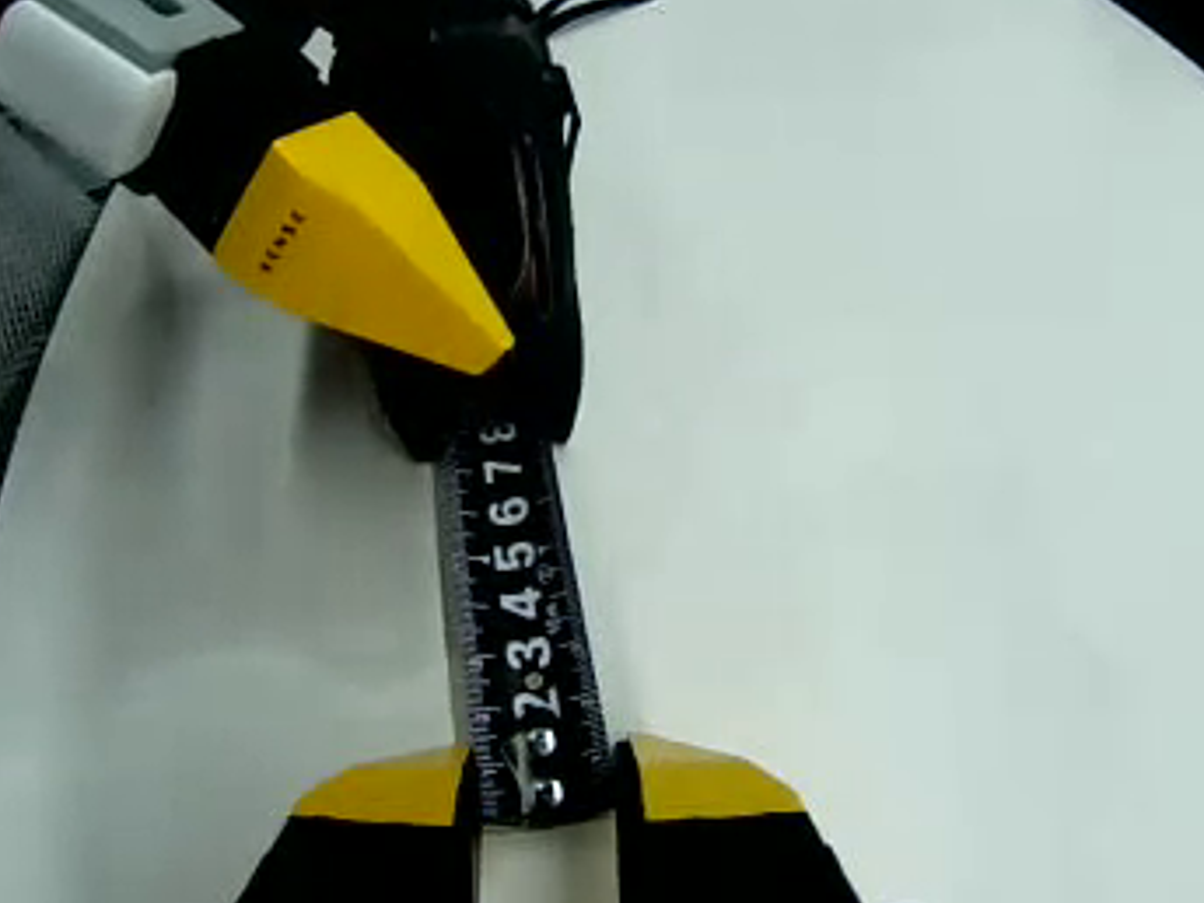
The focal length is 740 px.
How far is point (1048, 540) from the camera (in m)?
0.138
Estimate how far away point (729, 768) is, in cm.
9.2
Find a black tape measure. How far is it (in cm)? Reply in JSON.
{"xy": [540, 743], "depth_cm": 11.4}
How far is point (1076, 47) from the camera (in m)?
0.279
